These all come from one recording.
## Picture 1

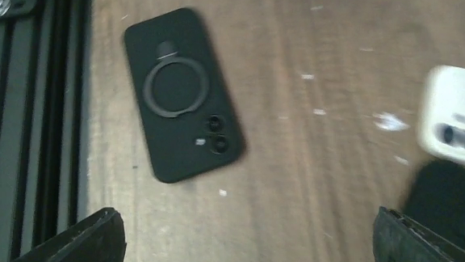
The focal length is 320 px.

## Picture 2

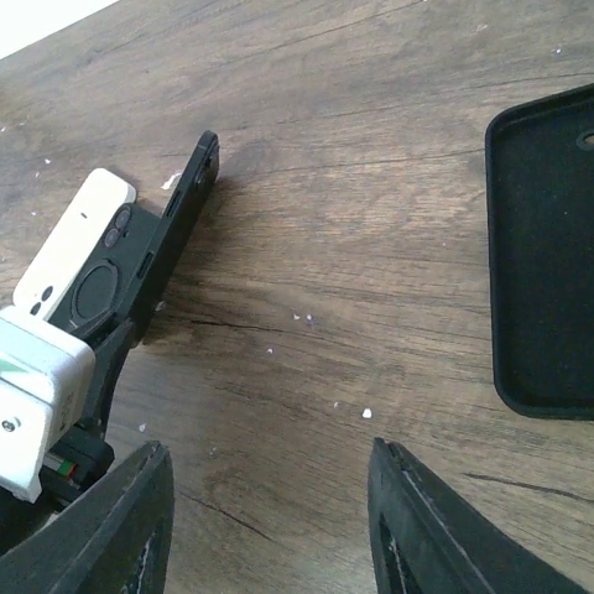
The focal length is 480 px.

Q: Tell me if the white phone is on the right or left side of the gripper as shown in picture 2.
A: left
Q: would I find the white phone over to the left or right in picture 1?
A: right
